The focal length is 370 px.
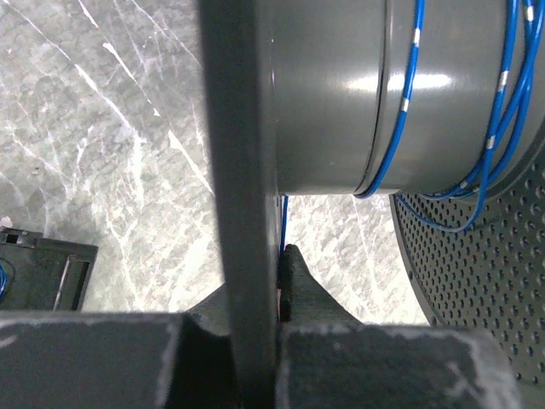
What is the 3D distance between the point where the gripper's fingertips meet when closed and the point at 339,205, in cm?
34.6

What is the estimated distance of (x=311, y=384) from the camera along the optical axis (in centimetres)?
3.0

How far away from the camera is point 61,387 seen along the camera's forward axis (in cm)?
3.2

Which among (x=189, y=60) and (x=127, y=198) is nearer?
(x=127, y=198)

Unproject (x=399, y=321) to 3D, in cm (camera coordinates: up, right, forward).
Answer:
(-16.3, 17.7, 49.9)

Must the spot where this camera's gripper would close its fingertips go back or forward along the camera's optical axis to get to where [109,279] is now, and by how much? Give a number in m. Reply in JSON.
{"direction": "forward", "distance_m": 0.240}

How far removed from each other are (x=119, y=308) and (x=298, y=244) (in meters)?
0.212

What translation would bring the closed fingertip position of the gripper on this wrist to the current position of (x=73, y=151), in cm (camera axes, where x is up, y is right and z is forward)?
(7.3, -20.7, 23.9)

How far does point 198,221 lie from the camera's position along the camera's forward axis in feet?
1.387

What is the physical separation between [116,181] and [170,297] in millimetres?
137

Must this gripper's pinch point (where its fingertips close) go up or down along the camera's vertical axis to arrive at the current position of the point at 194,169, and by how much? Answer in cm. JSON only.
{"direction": "up", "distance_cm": 5.8}

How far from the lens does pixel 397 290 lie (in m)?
0.503

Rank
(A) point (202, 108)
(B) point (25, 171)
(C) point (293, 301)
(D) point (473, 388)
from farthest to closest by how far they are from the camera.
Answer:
(A) point (202, 108), (B) point (25, 171), (C) point (293, 301), (D) point (473, 388)

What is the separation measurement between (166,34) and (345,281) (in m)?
0.370

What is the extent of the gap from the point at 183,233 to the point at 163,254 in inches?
1.18

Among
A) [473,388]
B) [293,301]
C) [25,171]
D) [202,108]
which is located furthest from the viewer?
[202,108]

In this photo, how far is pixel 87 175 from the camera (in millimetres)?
390

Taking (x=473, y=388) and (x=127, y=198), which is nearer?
(x=473, y=388)

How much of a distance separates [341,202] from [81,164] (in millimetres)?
306

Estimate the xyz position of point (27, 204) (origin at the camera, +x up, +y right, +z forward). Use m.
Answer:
(0.000, -0.238, 0.371)

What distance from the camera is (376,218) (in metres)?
0.502

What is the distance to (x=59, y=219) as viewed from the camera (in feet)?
1.242

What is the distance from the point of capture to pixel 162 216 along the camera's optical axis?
411mm

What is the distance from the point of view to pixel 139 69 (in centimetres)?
41.6

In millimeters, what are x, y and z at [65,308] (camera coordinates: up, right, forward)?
(-93, -187, 342)

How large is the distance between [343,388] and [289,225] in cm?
42.9
